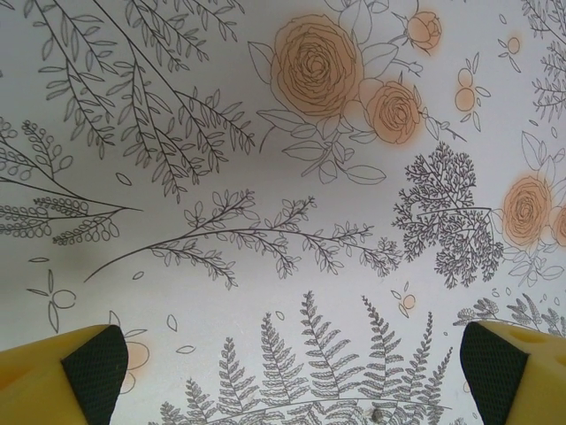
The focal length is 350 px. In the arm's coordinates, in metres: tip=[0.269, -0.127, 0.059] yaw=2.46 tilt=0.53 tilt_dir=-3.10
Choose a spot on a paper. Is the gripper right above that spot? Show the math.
Paper: pixel (289, 190)
Where the gripper would land: (244, 288)
Offset right in the picture ≈ 0.020 m
Offset up in the picture ≈ 0.038 m
Picture right, in the arm's axes = (cos(yaw), sin(yaw)) = (cos(2.46), sin(2.46)) = (-0.777, 0.630)
Picture up, in the arm's axes = (-sin(yaw), cos(yaw)) = (-0.630, -0.777)
Move = offset right * picture right + offset up * picture up = 0.020 * (-0.777, 0.630) + 0.038 * (-0.630, -0.777) = (-0.039, -0.017) m
Goal = tip + move = (0.269, -0.127) + (-0.039, -0.017) = (0.230, -0.144) m
Distance to move = sqrt((-0.039)^2 + (-0.017)^2) = 0.043 m
Lined up (within 0.02 m)? 0.043 >= 0.02, so no
